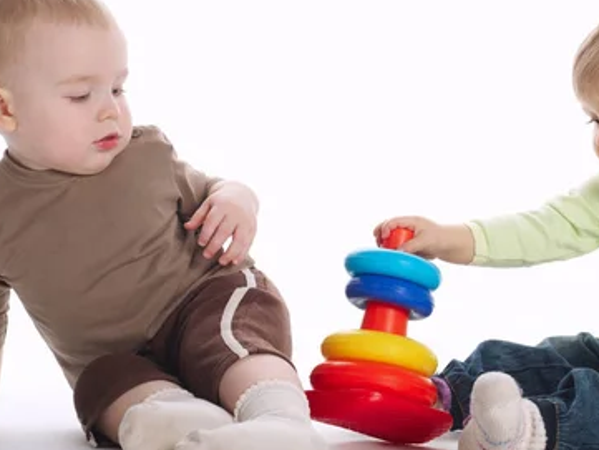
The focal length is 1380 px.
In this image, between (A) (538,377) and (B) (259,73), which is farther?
(B) (259,73)

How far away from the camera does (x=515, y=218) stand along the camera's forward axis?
8.25ft

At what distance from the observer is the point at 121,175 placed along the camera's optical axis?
7.62 ft

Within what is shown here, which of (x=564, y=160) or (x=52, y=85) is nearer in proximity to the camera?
(x=52, y=85)

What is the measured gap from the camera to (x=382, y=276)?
2.17 meters

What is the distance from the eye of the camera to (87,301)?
231 cm

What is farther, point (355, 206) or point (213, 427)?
point (355, 206)

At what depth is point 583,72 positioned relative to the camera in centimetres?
232

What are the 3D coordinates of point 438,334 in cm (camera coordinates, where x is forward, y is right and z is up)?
(360, 36, -29)

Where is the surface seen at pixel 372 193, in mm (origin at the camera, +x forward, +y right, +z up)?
(3966, 210, 90)

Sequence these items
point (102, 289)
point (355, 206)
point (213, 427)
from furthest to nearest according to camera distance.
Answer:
point (355, 206) > point (102, 289) > point (213, 427)

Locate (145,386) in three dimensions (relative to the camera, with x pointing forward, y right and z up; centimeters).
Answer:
(217, -24, -25)

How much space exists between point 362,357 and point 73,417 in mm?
733

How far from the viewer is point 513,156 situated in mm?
3995

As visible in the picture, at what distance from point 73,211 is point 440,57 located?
2.02 m

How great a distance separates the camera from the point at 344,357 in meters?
2.14

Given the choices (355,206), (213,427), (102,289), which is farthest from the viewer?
(355,206)

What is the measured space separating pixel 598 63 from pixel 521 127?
174 centimetres

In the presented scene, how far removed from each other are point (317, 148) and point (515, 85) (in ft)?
2.02

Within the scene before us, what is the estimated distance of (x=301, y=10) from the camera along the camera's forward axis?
4097mm

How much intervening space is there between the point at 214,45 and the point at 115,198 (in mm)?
1813

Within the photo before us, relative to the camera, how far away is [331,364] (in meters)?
2.13

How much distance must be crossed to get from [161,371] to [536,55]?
7.11 ft
